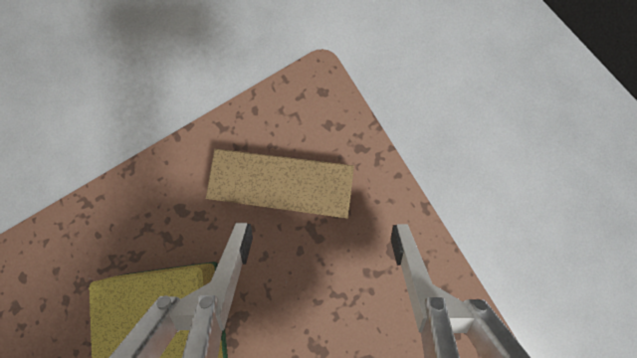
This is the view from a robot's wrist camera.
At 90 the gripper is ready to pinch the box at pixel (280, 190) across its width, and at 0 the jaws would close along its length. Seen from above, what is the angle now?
about 7°
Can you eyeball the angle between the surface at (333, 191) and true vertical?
about 90°
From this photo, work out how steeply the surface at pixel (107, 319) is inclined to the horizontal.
about 0°
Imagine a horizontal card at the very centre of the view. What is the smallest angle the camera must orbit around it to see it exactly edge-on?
about 81°
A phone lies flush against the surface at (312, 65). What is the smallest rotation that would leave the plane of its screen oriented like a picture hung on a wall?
about 90°
